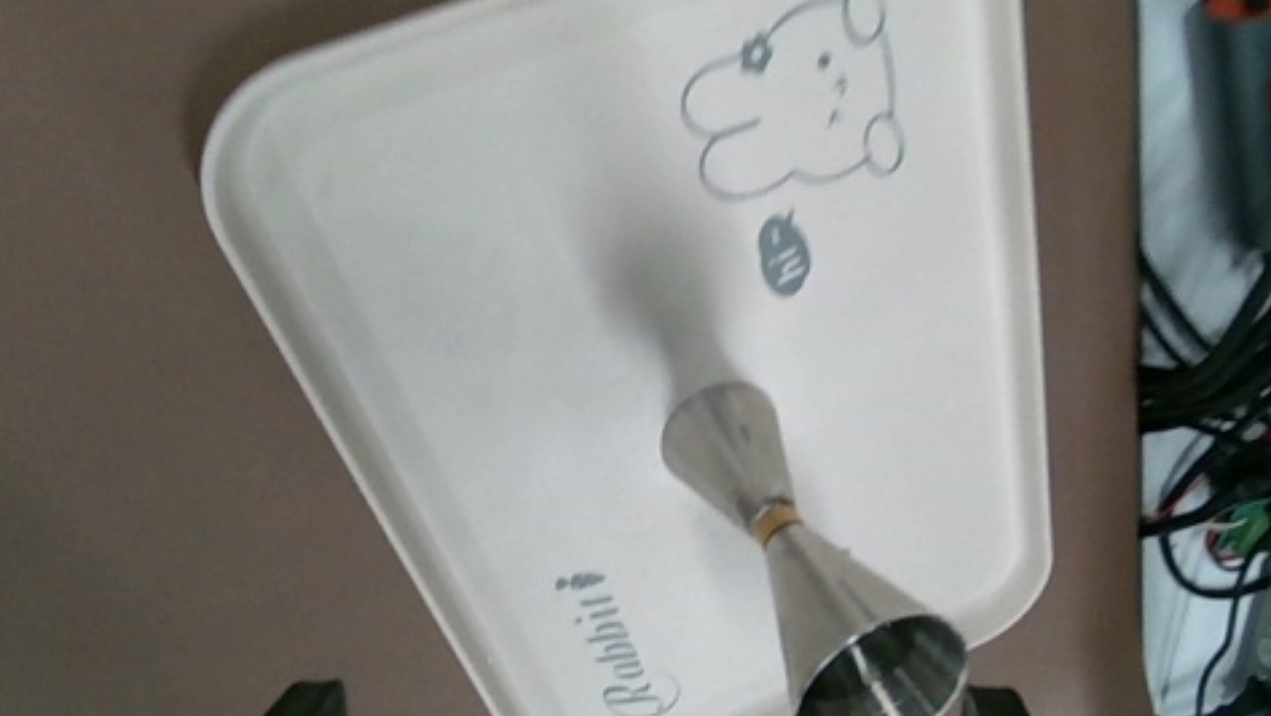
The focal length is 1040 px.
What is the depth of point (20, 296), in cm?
25.2
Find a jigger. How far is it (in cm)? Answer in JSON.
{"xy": [805, 585], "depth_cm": 26.2}
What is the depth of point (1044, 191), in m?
0.34
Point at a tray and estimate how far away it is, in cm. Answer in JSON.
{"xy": [446, 237], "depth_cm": 27.9}
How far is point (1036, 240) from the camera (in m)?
0.35
